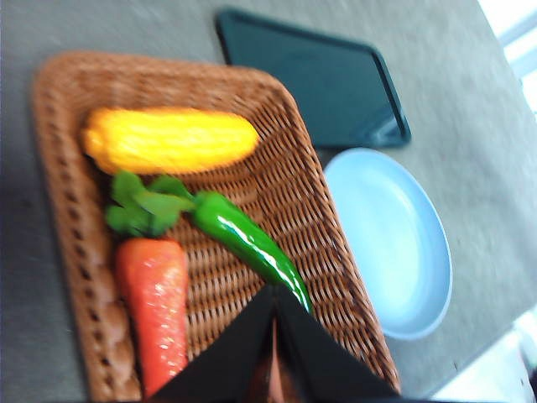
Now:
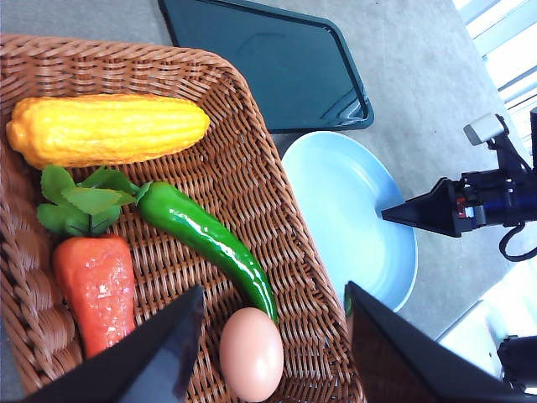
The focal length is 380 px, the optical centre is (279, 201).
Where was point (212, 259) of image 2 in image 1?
[255, 266]
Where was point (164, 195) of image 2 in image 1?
[215, 203]
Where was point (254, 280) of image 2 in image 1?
[294, 289]
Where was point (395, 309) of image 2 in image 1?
[428, 329]
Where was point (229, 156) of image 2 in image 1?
[274, 170]
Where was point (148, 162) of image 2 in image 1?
[201, 172]
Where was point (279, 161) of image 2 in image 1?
[323, 177]
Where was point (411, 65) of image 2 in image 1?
[449, 88]
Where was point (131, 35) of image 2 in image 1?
[188, 52]
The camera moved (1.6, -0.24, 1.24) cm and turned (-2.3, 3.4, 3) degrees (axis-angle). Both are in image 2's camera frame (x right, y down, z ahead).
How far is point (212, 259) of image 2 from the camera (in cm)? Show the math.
Match in image 1: (255, 266)
Lens distortion: small
With the camera's turn undone = (255, 266) rotated by (2.3, -3.4, -3) degrees = (236, 252)
Shift in x = 236 - 212 = 24 px
Pixels from centre = 236 - 279 = -43 px
Depth = (focal length * move right - pixels from centre * move ahead) / shift = (380 * 1.6 - (-43) * 1.24) / 24 = (608 - (-53.32)) / 24 = 661.32 / 24 = 27.6 cm
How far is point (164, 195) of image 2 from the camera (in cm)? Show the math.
Match in image 1: (215, 203)
Lens distortion: small
With the camera's turn undone = (215, 203) rotated by (2.3, -3.4, -3) degrees = (191, 192)
Shift in x = 191 - 164 = 27 px
Pixels from centre = 191 - 279 = -88 px
Depth = (focal length * move right - pixels from centre * move ahead) / shift = (380 * 1.6 - (-88) * 1.24) / 27 = (608 - (-109.12)) / 27 = 717.12 / 27 = 26.6 cm
